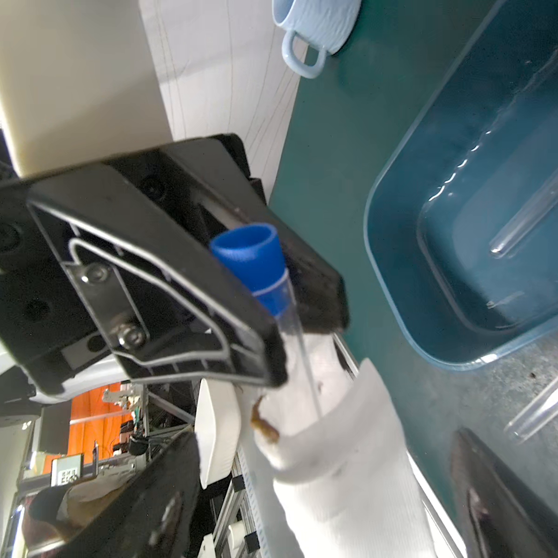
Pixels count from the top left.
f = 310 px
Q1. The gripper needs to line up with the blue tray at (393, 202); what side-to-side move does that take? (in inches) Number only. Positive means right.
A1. 2.4

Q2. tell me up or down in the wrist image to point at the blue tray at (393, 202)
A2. up

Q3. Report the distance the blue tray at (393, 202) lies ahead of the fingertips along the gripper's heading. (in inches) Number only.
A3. 8.6

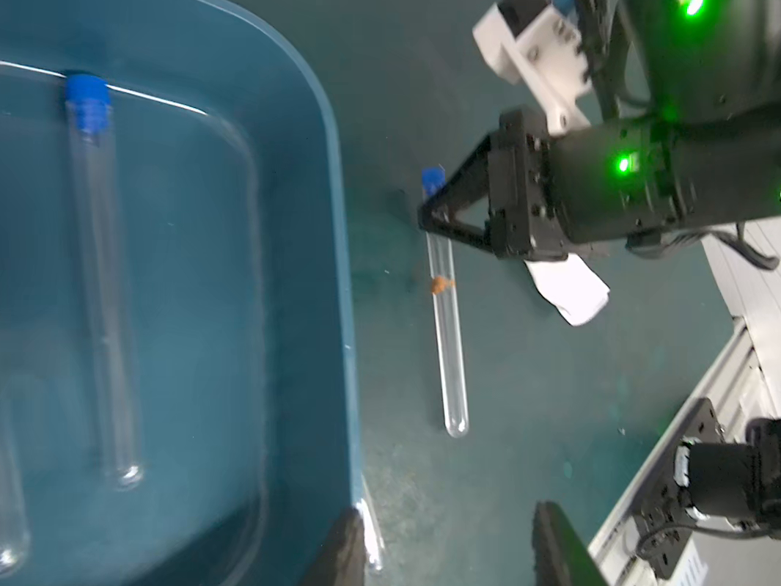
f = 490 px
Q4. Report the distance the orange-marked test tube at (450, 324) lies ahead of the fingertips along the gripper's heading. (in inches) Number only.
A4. 8.4

